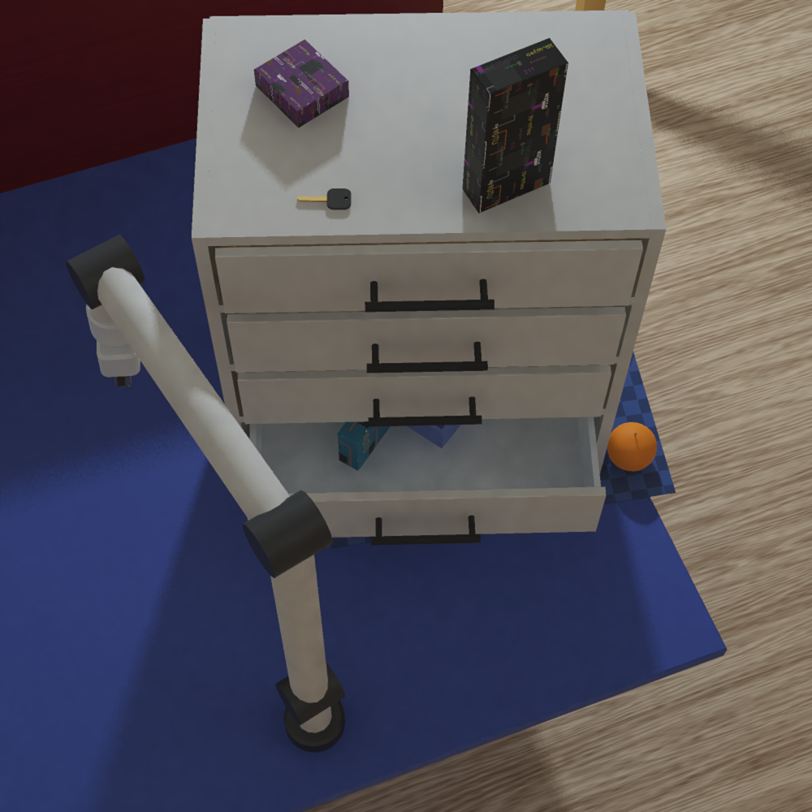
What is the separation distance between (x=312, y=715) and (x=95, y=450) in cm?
55.9

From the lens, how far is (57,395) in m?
2.14

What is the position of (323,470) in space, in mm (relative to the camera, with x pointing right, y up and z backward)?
(-108, -84, -1925)

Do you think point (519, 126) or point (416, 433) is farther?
point (416, 433)

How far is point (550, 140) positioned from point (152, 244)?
0.97 metres

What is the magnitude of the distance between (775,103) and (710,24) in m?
0.27

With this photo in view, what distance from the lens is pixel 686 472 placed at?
282.9 centimetres

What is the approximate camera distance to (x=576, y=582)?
2006 mm

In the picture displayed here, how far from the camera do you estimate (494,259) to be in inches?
60.05

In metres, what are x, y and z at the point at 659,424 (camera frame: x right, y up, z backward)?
(0.496, -0.036, -2.880)

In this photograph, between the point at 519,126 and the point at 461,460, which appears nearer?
the point at 519,126

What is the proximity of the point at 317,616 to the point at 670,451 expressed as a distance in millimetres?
1438

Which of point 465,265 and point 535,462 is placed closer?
point 465,265

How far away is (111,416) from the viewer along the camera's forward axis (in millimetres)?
2127

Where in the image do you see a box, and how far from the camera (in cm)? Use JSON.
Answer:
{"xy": [301, 83], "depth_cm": 156.5}

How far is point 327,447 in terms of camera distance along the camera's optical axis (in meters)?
1.94

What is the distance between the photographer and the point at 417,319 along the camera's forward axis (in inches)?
63.82

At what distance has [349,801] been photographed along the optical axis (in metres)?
2.51
